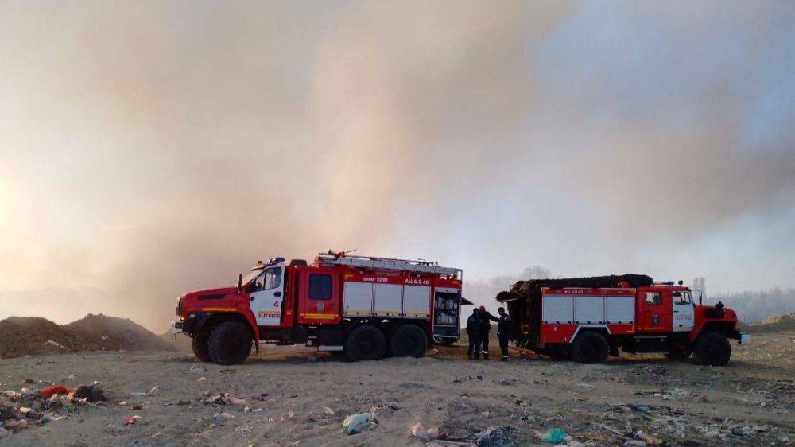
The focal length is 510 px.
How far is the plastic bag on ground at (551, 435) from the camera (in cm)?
661.7
